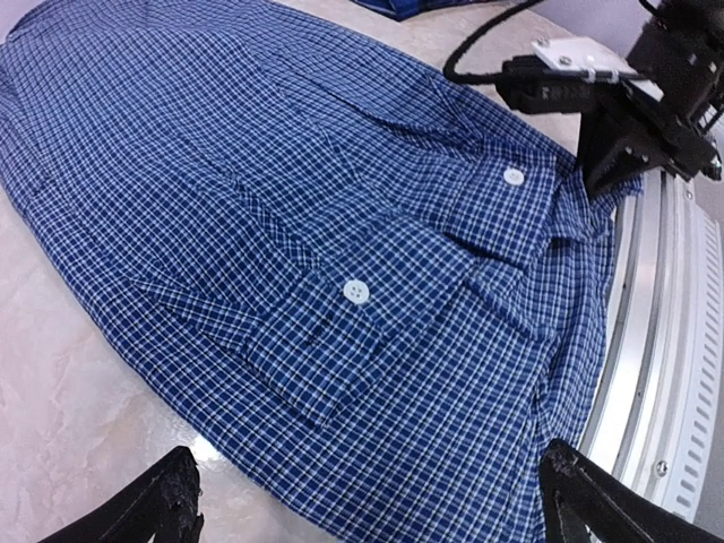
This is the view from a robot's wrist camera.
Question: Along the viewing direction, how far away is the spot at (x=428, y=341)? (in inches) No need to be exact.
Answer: 8 in.

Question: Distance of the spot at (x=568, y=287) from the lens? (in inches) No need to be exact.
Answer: 9 in.

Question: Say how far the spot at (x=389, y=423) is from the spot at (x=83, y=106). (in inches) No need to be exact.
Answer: 12 in.

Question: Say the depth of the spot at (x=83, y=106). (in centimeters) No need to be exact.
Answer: 23 cm.

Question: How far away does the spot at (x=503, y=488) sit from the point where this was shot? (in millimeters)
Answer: 160 mm.

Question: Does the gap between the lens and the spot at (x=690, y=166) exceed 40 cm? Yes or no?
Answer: No.

